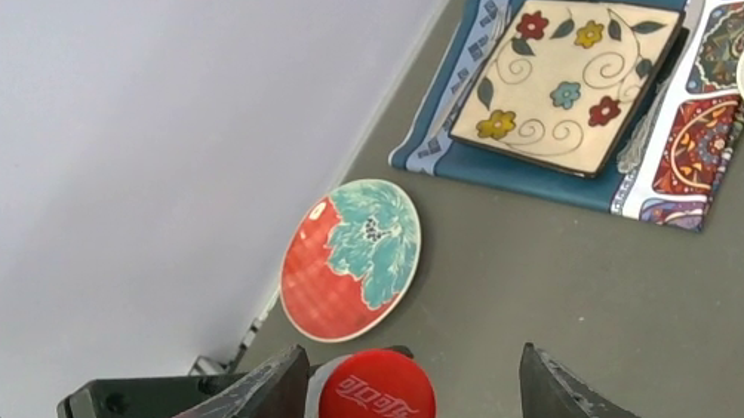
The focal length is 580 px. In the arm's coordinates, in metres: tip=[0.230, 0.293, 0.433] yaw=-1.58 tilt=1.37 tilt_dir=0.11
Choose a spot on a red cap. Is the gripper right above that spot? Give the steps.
Red cap: at (377, 399)
Where the gripper would land: (414, 358)
Error right in the image: about -0.010 m
Error up in the image: about -0.010 m
Image right, in the arm's axes = (cos(yaw), sin(yaw)) = (cos(-1.58), sin(-1.58)) = (-0.009, -1.000)
Image up, in the arm's axes = (-sin(yaw), cos(yaw)) = (1.000, -0.009)
Move = error right * image right + error up * image up = -0.010 * (-0.009, -1.000) + (-0.010) * (1.000, -0.009) = (-0.010, 0.010) m
Goal = tip + move = (0.230, 0.293) + (-0.010, 0.010) = (0.220, 0.303) m
Distance to move = sqrt((-0.010)^2 + 0.010^2) = 0.014 m
Lined up (within 0.02 m)? 0.014 < 0.02, so yes
